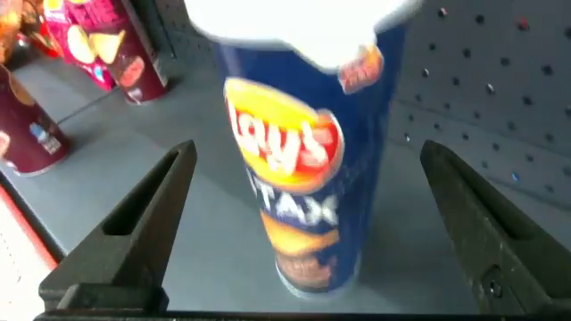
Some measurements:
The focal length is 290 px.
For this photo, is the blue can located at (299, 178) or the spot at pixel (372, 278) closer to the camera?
The blue can located at (299, 178).
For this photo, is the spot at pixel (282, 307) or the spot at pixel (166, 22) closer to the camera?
The spot at pixel (282, 307).
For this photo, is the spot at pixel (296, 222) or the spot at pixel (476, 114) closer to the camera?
The spot at pixel (296, 222).
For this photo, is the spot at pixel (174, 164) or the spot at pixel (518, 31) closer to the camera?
The spot at pixel (174, 164).
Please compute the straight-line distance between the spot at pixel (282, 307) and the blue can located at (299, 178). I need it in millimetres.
147 millimetres.
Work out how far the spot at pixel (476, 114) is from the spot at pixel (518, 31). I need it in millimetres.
70 millimetres.
